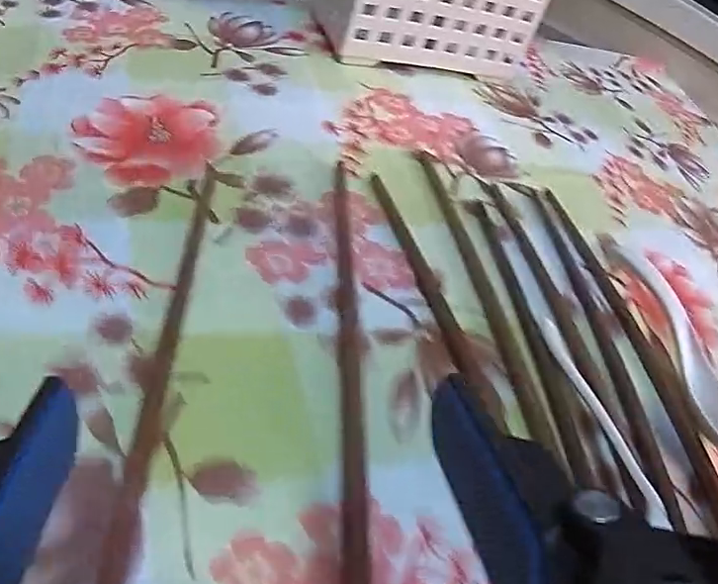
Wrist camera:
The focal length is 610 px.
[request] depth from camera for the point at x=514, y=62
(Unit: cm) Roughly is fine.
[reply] Roughly 41 centimetres.
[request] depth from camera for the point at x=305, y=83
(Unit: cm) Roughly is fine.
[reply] Roughly 34 centimetres.
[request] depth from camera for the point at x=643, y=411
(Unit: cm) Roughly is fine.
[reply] Roughly 24 centimetres.
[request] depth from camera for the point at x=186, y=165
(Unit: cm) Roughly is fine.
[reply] Roughly 26 centimetres.
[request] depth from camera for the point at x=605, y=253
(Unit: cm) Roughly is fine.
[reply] Roughly 32 centimetres.
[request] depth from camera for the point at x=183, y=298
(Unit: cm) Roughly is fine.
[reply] Roughly 22 centimetres.
